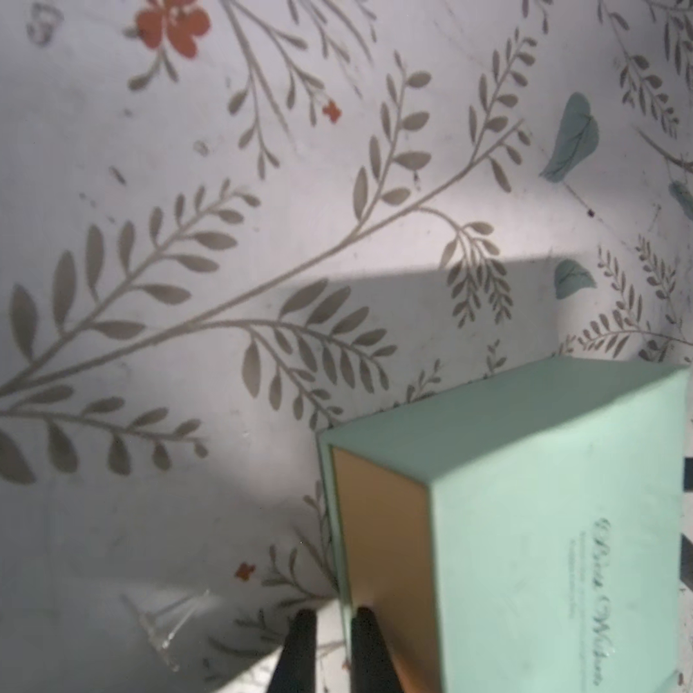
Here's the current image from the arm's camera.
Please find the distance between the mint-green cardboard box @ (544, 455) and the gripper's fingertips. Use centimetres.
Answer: I'd put it at 5.7 centimetres.
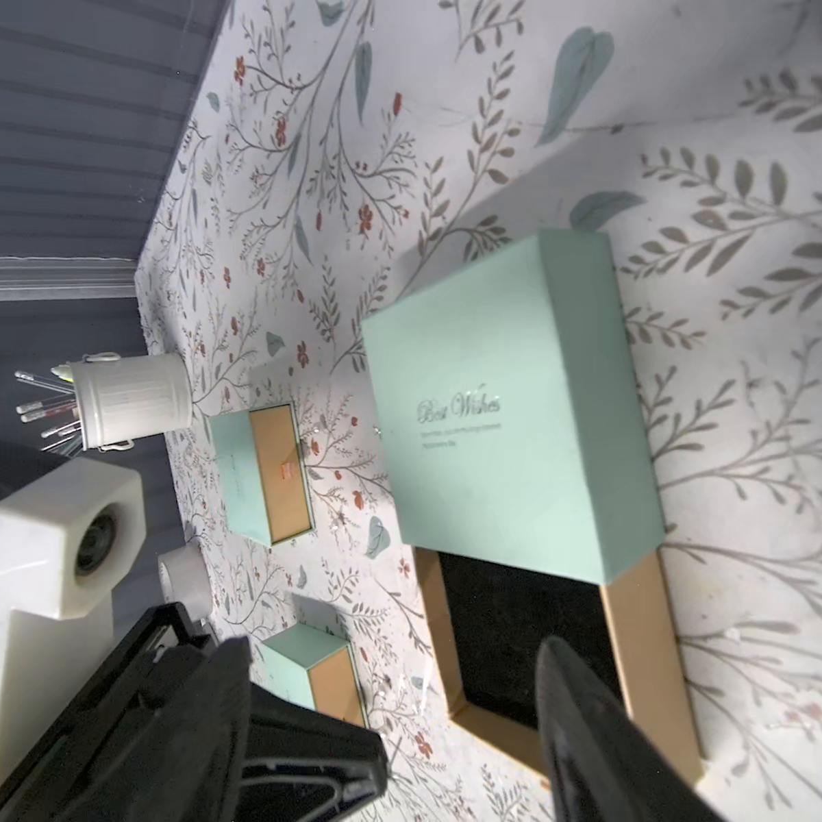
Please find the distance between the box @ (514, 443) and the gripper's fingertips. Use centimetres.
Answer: I'd put it at 7.1 centimetres.
